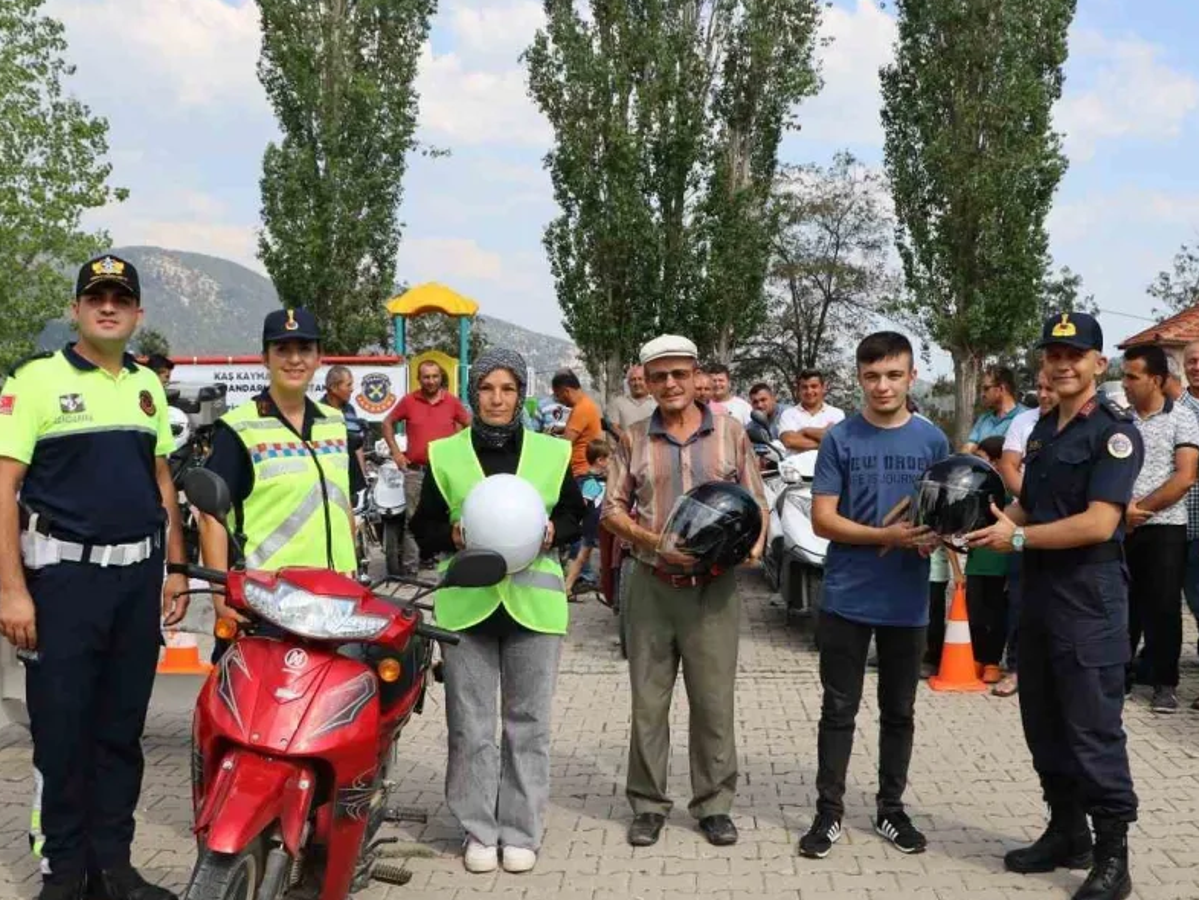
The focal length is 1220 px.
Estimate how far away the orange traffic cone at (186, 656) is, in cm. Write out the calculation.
Endpoints: (158, 662), (209, 662)
Physical span ≈ 24.1 cm
Span in the image = 209 - 158 = 51 px
Depth = focal length × physical span / span in the image = 1220 × 24.1 / 51 = 576.5 cm
